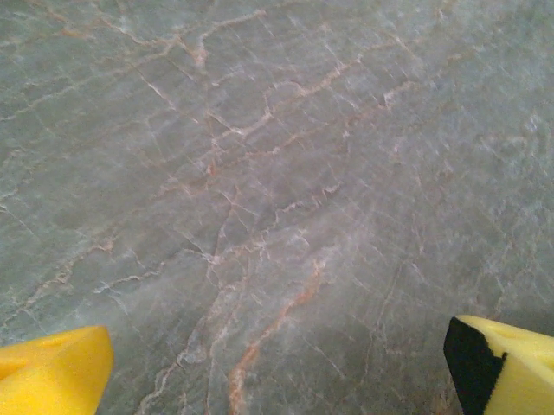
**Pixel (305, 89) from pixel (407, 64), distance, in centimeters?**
Around 9.8 centimeters

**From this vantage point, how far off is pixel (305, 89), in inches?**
Around 9.3 inches

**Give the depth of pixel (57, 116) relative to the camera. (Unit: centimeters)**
Around 18.5 centimeters

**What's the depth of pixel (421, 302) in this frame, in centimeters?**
Around 20.4 centimeters

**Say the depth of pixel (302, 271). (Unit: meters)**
Around 0.192 meters

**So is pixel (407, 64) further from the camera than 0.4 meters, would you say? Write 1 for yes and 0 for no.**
0

